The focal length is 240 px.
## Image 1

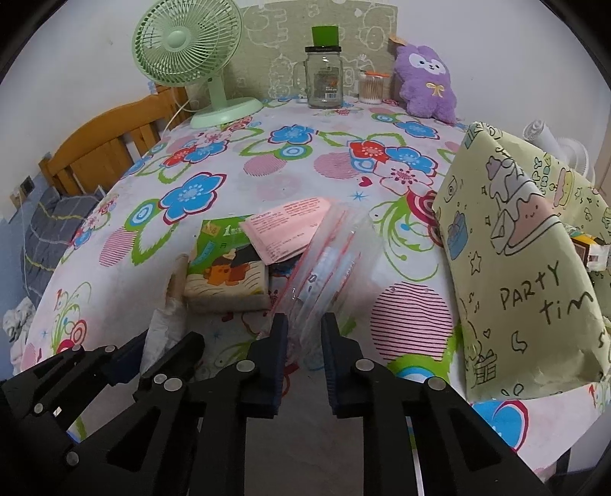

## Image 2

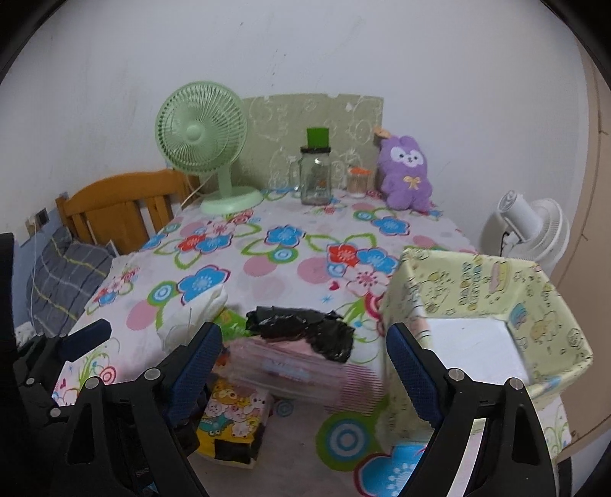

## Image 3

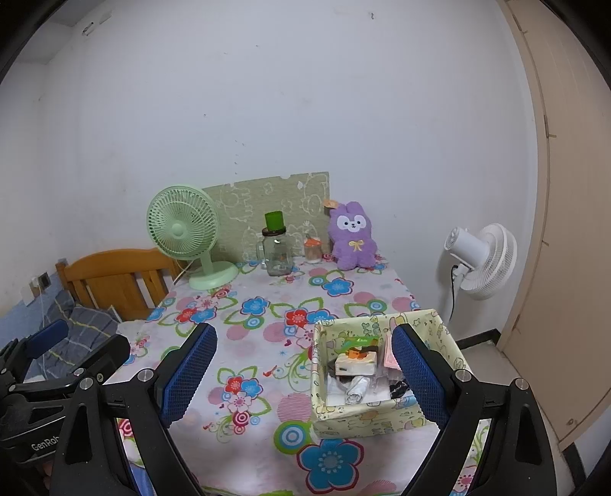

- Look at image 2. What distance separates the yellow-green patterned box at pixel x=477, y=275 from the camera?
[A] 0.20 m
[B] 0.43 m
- [A] 0.20 m
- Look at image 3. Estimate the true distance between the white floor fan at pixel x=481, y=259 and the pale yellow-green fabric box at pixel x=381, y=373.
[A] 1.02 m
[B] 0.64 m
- [B] 0.64 m
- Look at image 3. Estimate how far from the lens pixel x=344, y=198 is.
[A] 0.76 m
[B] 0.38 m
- [A] 0.76 m
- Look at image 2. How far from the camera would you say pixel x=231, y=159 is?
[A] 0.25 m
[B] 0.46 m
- [B] 0.46 m
